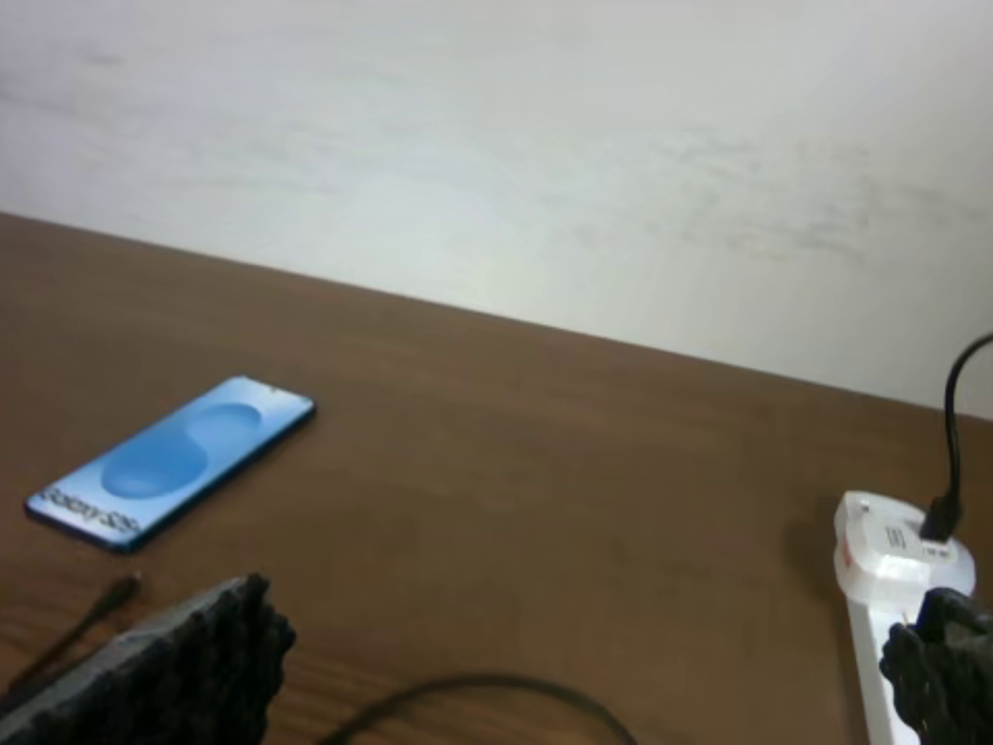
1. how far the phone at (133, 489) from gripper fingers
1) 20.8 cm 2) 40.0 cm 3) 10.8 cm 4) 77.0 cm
2
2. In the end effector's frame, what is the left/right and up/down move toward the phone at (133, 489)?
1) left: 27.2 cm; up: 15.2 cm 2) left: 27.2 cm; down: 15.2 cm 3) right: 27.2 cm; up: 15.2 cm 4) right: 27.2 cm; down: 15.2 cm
2
